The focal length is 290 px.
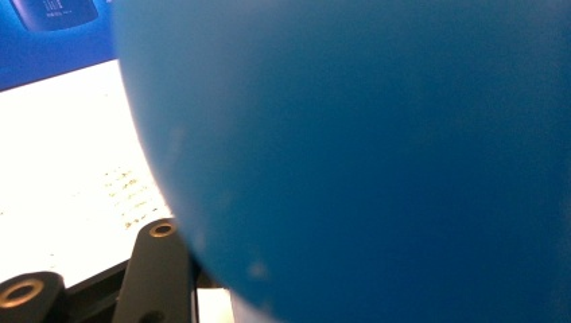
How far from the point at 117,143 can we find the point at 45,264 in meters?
0.11

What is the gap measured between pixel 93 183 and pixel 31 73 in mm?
196

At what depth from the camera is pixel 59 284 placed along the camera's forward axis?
7.0 centimetres

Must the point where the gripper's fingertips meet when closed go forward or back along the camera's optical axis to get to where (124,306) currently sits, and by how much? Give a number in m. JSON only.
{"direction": "back", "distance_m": 0.052}

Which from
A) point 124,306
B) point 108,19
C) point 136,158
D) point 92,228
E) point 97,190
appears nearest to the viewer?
point 124,306

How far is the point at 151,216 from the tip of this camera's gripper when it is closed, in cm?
12.6

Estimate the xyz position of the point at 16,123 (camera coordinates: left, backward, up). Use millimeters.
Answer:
(241, -261, 35)

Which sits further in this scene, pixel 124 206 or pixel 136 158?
pixel 136 158

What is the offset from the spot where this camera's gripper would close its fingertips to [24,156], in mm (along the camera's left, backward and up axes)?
(214, -117, 12)

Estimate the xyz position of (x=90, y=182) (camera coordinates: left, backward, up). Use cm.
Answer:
(14.0, -21.1, -1.5)

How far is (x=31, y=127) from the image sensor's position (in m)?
0.26

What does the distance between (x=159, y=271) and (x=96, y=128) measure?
0.23 m

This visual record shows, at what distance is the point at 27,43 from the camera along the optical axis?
293mm

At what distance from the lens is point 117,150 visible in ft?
0.77

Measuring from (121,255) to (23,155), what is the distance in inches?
5.54

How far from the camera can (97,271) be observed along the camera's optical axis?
0.16 meters

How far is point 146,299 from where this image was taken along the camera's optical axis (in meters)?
0.06

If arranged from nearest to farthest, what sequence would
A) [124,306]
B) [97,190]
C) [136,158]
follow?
[124,306] → [97,190] → [136,158]

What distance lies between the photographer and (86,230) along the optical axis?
0.18 m

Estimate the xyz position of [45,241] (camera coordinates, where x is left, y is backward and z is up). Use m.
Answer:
(0.145, -0.176, -0.048)

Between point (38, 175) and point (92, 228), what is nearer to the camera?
point (92, 228)

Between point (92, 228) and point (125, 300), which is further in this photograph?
point (92, 228)

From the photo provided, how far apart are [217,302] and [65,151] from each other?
18.4cm

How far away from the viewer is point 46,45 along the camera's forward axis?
0.30 m

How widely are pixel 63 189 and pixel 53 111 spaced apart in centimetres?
11.5

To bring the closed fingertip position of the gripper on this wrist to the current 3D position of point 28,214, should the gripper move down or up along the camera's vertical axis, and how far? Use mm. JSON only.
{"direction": "down", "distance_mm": 26}

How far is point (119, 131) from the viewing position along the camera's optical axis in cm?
25.3
